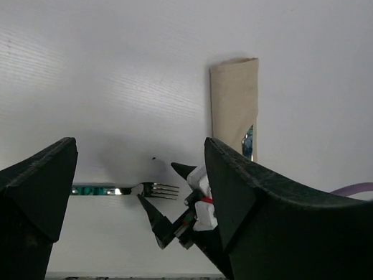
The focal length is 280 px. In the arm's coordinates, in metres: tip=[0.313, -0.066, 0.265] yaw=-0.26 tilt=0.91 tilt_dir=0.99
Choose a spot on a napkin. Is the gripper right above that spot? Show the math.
Napkin: at (234, 100)
Where the gripper would land: (77, 116)
Error right in the picture ≈ 0.244 m
Error up in the picture ≈ 0.019 m
Picture right, in the arm's axes = (cos(yaw), sin(yaw)) = (cos(-0.26), sin(-0.26)) = (0.966, -0.257)
Picture up, in the arm's axes = (-sin(yaw), cos(yaw)) = (0.257, 0.966)
Move = error right × picture right + error up × picture up = 0.244 × (0.966, -0.257) + 0.019 × (0.257, 0.966) = (0.241, -0.044) m
New position = tip + move = (0.313, -0.066) + (0.241, -0.044) = (0.554, -0.110) m
Distance to move = √(0.241² + (-0.044)²) = 0.245 m
Lined up (within 0.02 m)? 0.245 ≥ 0.02, so no
